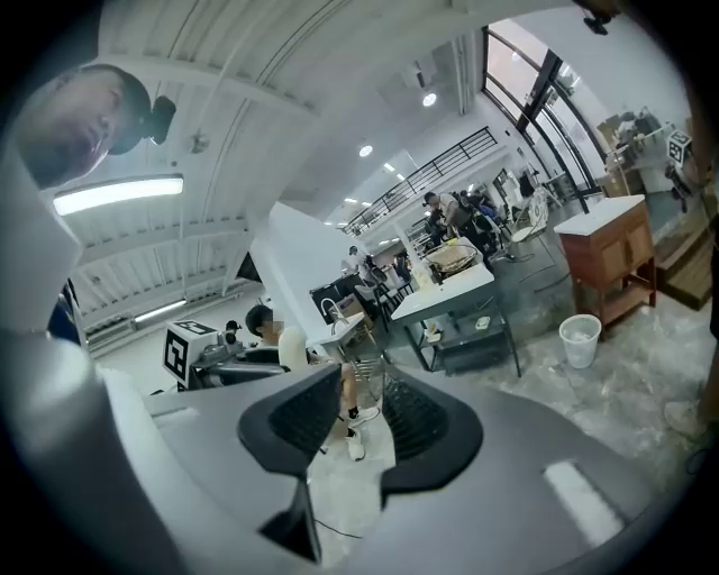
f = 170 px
The spot at <265, 180> closer than the spot at <379, 170>? yep
distance from camera to the soap at <293, 346>? No need to be exact. 0.2 m
Report the depth value at the spot at <425, 297>. No need to be exact. 1.2 m
Let me know the depth of the spot at <471, 158>. No need to be exact. 4.7 m
Is the camera more than 2 m away from the spot at <490, 376>? nope
Could you tell me how far apart the soap at <293, 346> and the spot at <471, 158> really are? No need to be exact. 7.5 m
Depth of the spot at <469, 153> from the viewer? No need to be exact. 4.6 m
From where this photo was taken, how far away is the spot at <361, 129>? No need to be exact. 4.3 m
